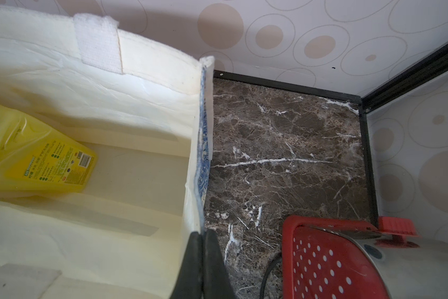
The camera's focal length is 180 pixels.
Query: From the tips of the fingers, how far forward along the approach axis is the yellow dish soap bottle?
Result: 4.9 inches
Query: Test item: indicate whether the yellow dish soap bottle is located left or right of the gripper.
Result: left
